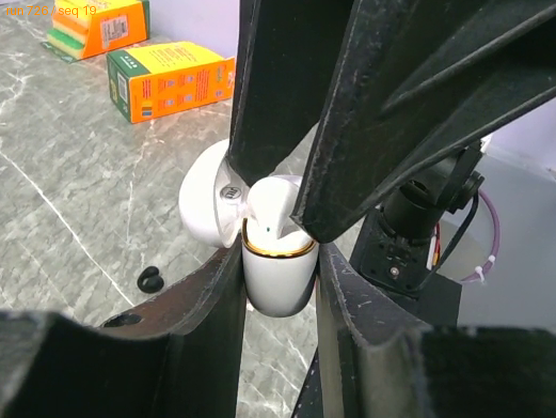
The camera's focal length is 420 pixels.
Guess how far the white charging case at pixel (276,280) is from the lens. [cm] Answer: around 11.7 cm
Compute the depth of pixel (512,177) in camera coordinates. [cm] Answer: around 63.2 cm
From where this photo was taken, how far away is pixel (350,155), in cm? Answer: around 9.2 cm
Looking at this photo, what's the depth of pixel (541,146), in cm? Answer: around 65.8 cm
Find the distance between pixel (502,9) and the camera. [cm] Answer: around 8.9 cm
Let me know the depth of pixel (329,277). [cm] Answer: around 10.4 cm
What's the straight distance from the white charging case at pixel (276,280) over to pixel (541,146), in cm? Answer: around 70.5 cm
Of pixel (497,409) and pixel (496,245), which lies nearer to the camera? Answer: pixel (497,409)
